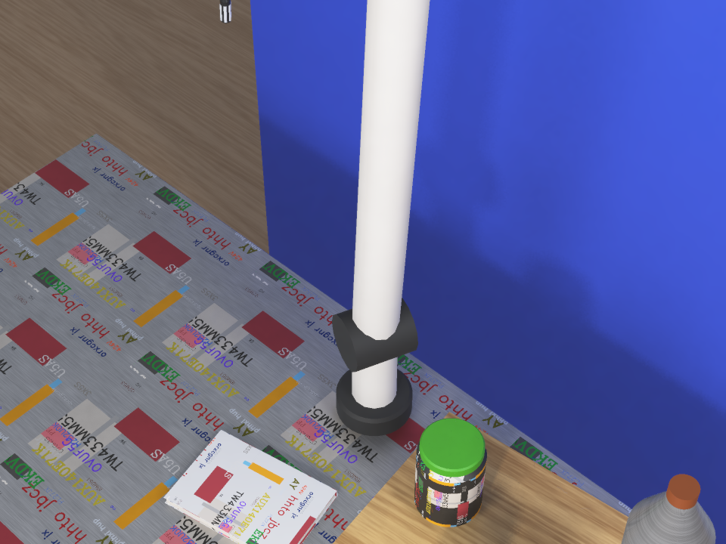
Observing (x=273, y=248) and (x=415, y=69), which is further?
(x=273, y=248)

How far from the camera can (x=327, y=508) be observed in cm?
165.3

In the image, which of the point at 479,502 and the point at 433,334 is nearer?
the point at 479,502

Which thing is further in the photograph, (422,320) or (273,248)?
(273,248)

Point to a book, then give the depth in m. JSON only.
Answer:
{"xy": [249, 494], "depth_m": 1.653}

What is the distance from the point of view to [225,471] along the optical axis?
167.6cm

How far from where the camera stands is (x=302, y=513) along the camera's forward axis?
163.5 centimetres

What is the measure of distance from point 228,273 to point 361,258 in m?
0.453

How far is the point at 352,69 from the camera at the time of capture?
7.093 ft

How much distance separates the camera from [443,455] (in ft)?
5.119

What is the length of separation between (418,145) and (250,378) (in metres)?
0.549

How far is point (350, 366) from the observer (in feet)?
5.392

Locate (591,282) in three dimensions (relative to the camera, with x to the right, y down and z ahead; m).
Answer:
(0.341, 0.016, 2.039)

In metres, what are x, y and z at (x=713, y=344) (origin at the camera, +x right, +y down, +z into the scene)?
(0.495, 0.102, 1.923)

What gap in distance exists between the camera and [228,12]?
182.2cm

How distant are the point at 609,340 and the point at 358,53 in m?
0.590

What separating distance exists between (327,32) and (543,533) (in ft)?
2.977

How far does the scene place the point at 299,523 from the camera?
5.332ft
